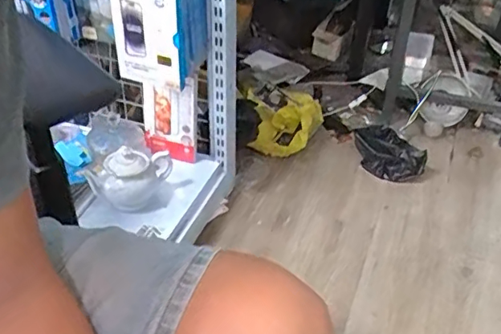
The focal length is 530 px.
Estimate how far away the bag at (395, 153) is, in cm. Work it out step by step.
Opposite edges: (354, 132), (421, 175)
Physical span: about 21.5 cm
Apparent span = sqrt((421 - 354)^2 + (175 - 132)^2) = 80 px
Depth = focal length * physical span / apparent span = 530 * 21.5 / 80 = 142.4 cm
